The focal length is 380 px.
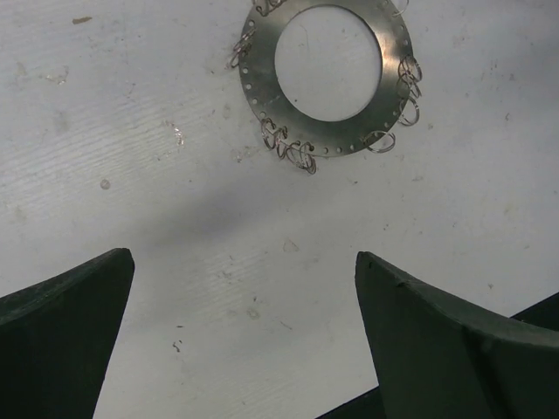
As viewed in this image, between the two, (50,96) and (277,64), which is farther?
(277,64)

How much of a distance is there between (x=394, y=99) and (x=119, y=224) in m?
0.233

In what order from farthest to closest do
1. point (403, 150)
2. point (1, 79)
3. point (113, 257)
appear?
point (403, 150) → point (1, 79) → point (113, 257)

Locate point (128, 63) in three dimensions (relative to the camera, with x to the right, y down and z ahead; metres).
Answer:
(-0.104, -0.100, 0.253)

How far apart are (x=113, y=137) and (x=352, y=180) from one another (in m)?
0.181

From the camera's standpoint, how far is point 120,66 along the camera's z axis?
0.252 m

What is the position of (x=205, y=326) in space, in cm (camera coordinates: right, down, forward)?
(-5.6, 8.9, 28.1)

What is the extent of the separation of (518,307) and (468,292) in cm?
5.9

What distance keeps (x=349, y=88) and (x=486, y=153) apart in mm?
139

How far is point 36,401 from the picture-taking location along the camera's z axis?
83 millimetres

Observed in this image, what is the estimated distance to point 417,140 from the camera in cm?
31.9

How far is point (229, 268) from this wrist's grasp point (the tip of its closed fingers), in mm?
139

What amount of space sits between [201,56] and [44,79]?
10.5cm

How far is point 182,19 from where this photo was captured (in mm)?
261

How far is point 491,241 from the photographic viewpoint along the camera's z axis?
347 mm

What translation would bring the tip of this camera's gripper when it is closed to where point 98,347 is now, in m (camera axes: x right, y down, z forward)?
(-0.042, 0.025, -0.034)

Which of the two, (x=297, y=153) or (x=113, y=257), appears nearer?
(x=113, y=257)

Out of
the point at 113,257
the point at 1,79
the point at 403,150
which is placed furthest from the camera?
the point at 403,150

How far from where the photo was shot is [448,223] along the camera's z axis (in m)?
0.333

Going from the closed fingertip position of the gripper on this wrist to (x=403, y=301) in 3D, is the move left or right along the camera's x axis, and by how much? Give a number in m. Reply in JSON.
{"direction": "right", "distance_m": 0.048}

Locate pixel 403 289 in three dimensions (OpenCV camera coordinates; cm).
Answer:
(3.3, 2.2, 10.3)

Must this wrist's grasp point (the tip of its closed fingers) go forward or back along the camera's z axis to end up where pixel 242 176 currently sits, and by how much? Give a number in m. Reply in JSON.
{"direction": "forward", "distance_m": 0.132}

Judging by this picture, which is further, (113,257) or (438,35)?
(438,35)

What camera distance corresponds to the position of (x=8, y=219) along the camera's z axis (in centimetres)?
23.9

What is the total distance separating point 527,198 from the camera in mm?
355

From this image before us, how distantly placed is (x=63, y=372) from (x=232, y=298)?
0.195 metres

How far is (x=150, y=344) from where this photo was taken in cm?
27.1
